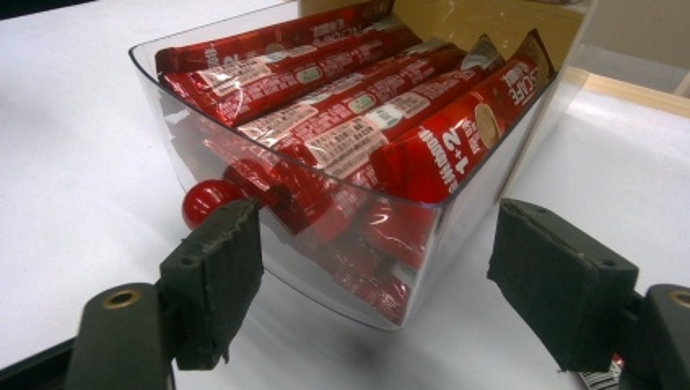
How far from the spot at pixel [420, 366] is the spot at pixel [56, 78]? Use mm. No need to be exact. Digits only.
334
Between the spot at pixel [420, 366] and the spot at pixel [129, 138], which is nearer the lens?
spot at pixel [420, 366]
Find how much deeper the spot at pixel [56, 78] is than the spot at pixel [549, 187] in this image. Use mm. No need to be exact. Digits only.
76
Measure the spot at pixel [69, 233] to the spot at pixel [531, 192], straight line. Use mm. No need to be exact. Digits only.
240
Work out how far the spot at pixel [129, 138] is from the spot at pixel [549, 187]. Use mm. No need to be exact. Digits only.
257
Tell me if the spot at pixel [531, 192] is nearer to the camera than 80 millimeters. Return a boolean.
false
